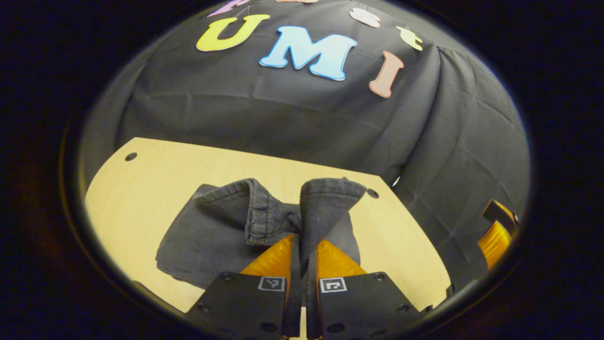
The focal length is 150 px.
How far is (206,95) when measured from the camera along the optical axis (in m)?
0.55

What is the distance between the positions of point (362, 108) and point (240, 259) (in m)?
0.83

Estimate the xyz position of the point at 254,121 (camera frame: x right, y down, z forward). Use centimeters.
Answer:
(-23.3, -29.2, 67.4)

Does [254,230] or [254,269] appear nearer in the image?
[254,269]

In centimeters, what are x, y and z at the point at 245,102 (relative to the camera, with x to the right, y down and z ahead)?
(-26.9, -38.3, 61.1)

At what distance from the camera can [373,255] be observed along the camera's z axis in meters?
0.33

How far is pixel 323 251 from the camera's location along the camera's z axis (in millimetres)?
104

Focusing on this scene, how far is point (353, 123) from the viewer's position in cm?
72.1

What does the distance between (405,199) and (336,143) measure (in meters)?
0.64

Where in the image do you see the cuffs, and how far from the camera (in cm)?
[325,203], 11.7 cm

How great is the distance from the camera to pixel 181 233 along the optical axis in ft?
0.60

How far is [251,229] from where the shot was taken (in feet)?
0.43

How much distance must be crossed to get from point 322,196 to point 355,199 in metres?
0.03

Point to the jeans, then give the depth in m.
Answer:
[207, 236], 0.201 m

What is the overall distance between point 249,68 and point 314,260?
0.79 m

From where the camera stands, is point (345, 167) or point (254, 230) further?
point (345, 167)

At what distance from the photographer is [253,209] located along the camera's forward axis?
0.431 ft

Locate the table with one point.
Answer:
(155, 179)

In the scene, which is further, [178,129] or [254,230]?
[178,129]

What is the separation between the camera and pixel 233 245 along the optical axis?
199mm
